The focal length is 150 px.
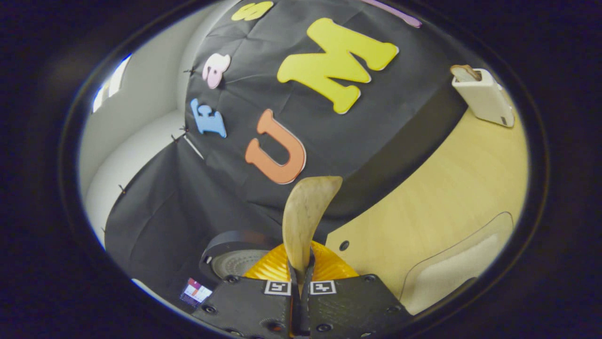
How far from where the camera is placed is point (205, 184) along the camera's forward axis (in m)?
0.903

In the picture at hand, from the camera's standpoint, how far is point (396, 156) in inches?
18.92

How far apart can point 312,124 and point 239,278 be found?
0.569m

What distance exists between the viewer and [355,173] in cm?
59.6

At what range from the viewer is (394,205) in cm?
48.9

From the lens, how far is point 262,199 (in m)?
0.943

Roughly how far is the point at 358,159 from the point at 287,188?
0.403 meters

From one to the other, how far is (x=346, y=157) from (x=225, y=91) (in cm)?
66.4

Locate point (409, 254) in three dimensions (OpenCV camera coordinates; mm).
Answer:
(297, 217, 288)

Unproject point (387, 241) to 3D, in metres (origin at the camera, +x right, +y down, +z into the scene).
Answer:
(0.284, 0.209, 0.402)

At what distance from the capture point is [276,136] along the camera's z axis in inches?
25.05

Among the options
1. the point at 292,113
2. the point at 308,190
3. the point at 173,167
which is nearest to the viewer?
the point at 308,190

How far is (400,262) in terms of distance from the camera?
295 mm

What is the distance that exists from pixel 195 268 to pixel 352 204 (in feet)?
4.174

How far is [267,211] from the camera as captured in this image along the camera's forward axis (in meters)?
0.993

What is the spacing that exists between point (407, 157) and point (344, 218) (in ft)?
1.583

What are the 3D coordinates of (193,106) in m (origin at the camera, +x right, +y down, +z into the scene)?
(-0.664, -0.551, 0.697)

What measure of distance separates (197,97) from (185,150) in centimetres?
47.7

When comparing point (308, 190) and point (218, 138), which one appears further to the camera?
point (218, 138)

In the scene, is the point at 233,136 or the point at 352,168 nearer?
the point at 352,168

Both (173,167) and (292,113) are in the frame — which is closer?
(292,113)

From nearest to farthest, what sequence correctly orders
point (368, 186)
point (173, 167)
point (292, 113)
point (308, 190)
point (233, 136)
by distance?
point (308, 190) < point (292, 113) < point (368, 186) < point (233, 136) < point (173, 167)

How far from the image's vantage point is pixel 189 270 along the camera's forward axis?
790 millimetres
